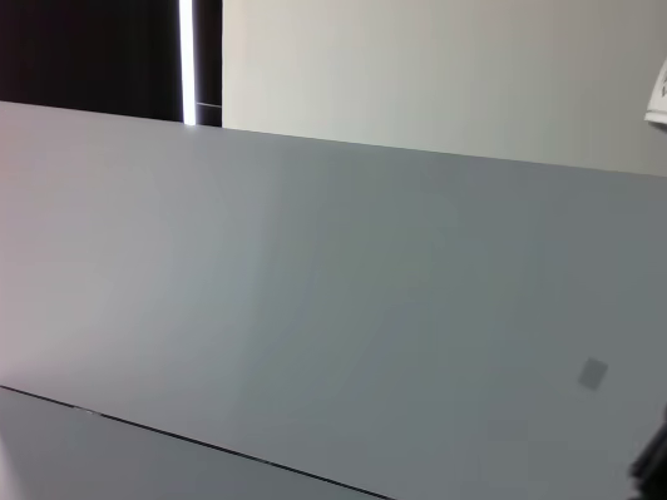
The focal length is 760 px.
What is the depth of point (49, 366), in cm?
103.7
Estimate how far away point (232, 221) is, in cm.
89.2
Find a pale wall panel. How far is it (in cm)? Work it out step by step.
Location: (340, 326)
Edges: (338, 482), (377, 147)
Size in pixels = sqrt((377 - 338)^2 + (482 - 147)^2) = 337 px
Actual size: about 38.9 cm
Distance = focal length * actual size / size in pixels = 760 * 38.9 / 337 = 87.7 cm
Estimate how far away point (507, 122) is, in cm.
201.5
